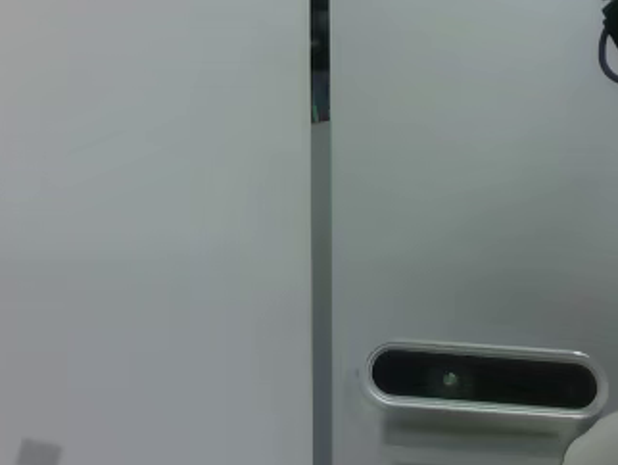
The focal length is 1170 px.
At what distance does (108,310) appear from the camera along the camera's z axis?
0.870 m

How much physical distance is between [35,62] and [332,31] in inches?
26.06

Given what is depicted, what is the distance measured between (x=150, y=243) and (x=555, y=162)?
2.445 ft

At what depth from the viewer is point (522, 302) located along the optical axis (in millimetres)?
1458

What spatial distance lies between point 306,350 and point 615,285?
0.704 meters

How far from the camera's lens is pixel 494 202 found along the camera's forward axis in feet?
4.819

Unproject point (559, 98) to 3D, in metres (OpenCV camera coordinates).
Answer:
(0.319, -0.171, 1.493)

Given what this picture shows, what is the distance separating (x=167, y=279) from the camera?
876 mm

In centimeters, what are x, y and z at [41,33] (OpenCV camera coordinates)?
(-20.6, -15.3, 89.6)

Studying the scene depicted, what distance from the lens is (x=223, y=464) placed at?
0.858 metres

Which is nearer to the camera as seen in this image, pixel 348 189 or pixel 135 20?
pixel 135 20

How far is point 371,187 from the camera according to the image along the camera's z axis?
1.468 metres

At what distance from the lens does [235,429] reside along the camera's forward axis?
2.830 feet

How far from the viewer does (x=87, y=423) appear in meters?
0.856

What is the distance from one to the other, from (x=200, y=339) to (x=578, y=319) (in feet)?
2.374

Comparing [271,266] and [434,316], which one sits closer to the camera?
[271,266]

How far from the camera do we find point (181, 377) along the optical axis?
86.6 cm

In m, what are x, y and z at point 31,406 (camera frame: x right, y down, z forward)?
(-0.202, 0.126, 0.855)

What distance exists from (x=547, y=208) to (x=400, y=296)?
21.7cm

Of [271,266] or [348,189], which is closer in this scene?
[271,266]

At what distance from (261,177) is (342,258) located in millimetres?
575
